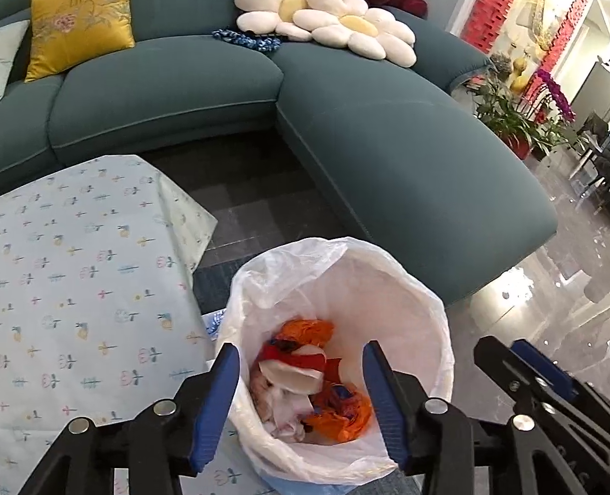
Prompt: The spot at (119, 274) — depth? Tell me briefly.
Response: Its depth is about 29.9 cm.

Prompt: Depth order question: does the lined bin at (398, 287) come after the spot at (107, 300) going away from the camera? (Y/N)
Response: Y.

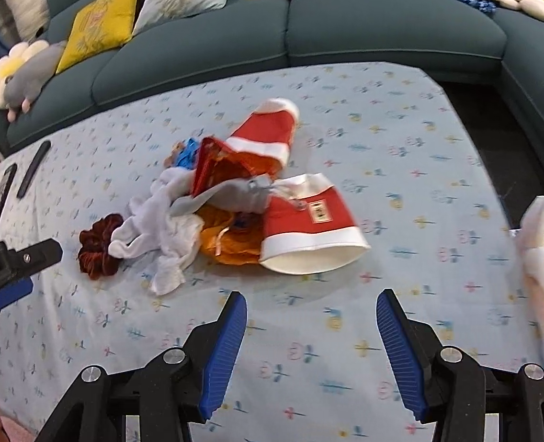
Prompt: The teal sofa at (357, 28) — depth? Tell me briefly.
Response: Its depth is about 67.5 cm.

Prompt: Depth order question: does the orange wrapper at (233, 243) come after the blue wrapper at (187, 155) going away from the camera? (Y/N)
Response: N.

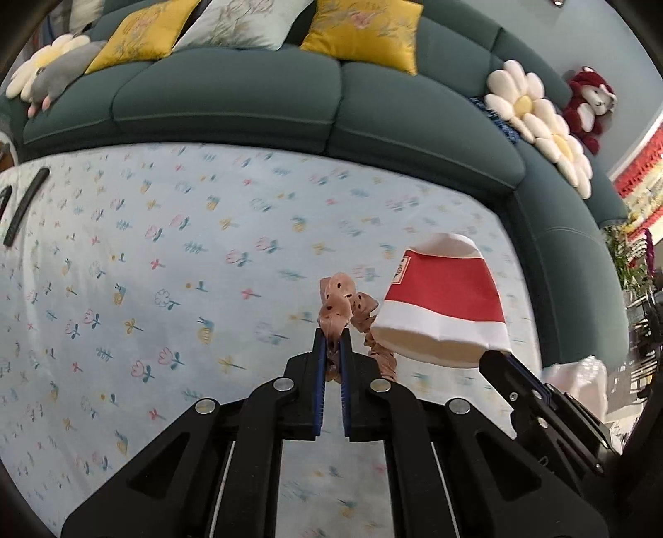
Prompt: The dark green curved sofa at (232, 95) — depth? Tell me briefly.
Response: Its depth is about 50.8 cm.

Prompt: Depth order question: does the pink dotted scrunchie at (338, 290) come after the spot at (164, 353) going away from the camera? (Y/N)
Response: N.

